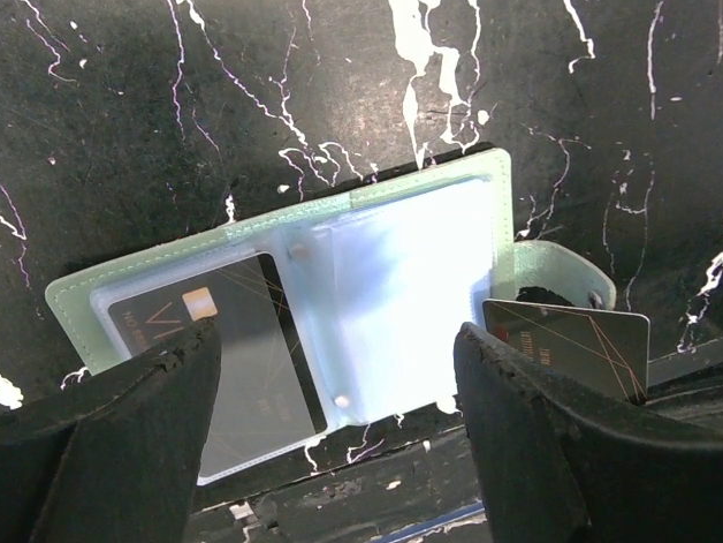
Camera distance of the black VIP credit card near x=584, y=341? Around 170 mm.
Which way is the black VIP credit card near x=584, y=341 from the gripper, left or right? Right.
